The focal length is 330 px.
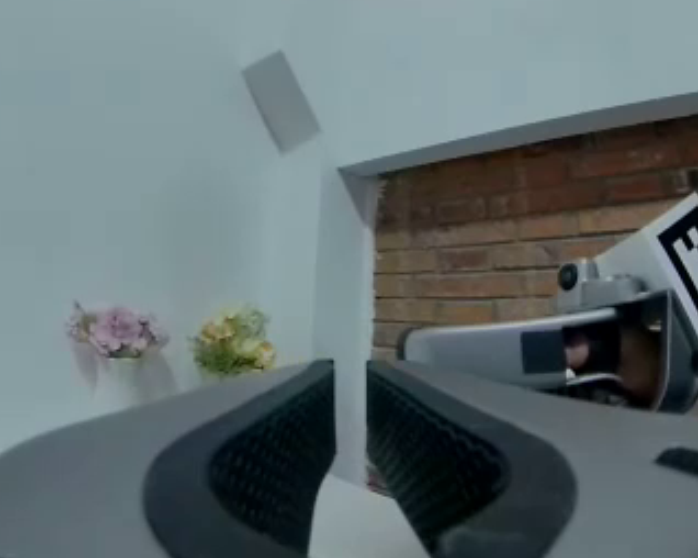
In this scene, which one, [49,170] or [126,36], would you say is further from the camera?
[126,36]

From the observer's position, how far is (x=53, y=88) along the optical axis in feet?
1.223

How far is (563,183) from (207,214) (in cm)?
73.9

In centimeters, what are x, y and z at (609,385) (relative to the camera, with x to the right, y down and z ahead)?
(11.8, 5.4, 13.1)

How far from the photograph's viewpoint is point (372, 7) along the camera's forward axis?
0.720m

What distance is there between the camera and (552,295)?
0.605m

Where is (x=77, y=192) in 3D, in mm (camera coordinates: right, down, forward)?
(-444, -121, 438)

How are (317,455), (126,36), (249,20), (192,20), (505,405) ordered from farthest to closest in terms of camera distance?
(249,20), (192,20), (126,36), (317,455), (505,405)

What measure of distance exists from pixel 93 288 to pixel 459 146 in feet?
2.363

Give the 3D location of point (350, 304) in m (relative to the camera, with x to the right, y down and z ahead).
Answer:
(0.002, 0.060, 0.791)

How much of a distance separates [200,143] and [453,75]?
554 mm

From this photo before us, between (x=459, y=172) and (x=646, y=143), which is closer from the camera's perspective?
(x=646, y=143)

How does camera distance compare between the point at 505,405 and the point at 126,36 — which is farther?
the point at 126,36

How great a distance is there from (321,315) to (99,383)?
42.9 centimetres

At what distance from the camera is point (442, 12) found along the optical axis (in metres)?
0.599

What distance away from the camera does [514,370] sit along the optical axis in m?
0.121

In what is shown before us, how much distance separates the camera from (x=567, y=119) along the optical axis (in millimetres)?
473

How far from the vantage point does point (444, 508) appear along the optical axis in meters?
0.083

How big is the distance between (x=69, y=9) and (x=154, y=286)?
0.534 meters

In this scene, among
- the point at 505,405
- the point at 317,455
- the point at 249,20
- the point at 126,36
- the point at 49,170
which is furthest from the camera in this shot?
the point at 249,20

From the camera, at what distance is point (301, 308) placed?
709 mm

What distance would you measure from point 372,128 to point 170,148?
438 millimetres

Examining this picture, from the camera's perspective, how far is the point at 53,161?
1.309ft
